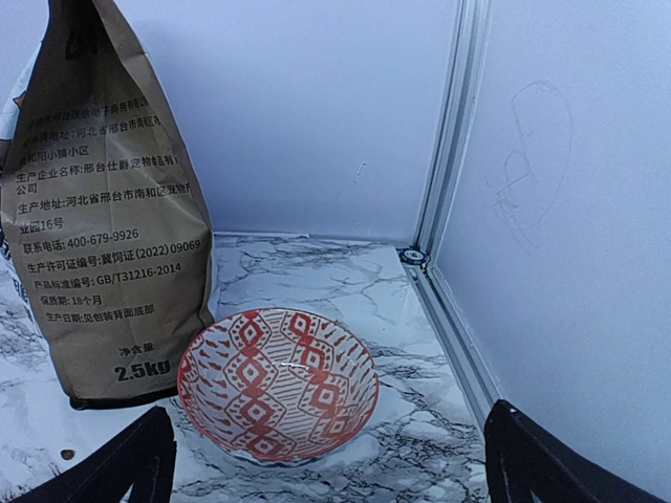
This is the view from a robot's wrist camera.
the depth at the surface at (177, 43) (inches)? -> about 14.5 inches
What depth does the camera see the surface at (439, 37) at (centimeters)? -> about 39.3 centimeters
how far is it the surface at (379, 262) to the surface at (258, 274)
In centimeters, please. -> about 14.6 centimeters
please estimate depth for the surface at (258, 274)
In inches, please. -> about 15.3 inches
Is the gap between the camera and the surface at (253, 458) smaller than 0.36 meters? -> yep
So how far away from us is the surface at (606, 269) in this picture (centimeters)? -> about 20.6 centimeters
